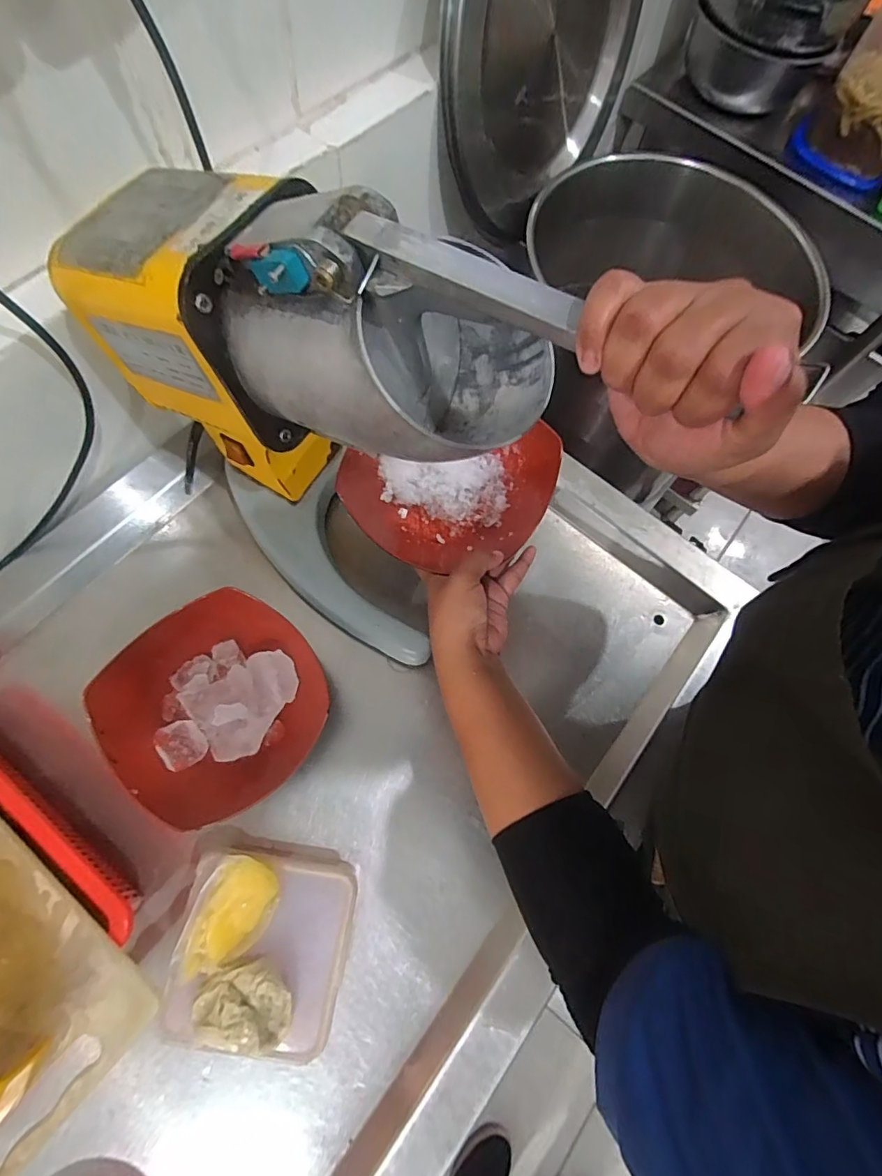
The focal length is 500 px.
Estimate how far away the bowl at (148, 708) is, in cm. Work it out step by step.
Endpoints: (119, 781), (303, 637)
Physical span ~ 20.5 cm
Span in the image = sqrt((303 - 119)**2 + (781 - 637)**2) = 234 px
Depth = focal length * physical span / span in the image = 500 * 20.5 / 234 = 43.8 cm
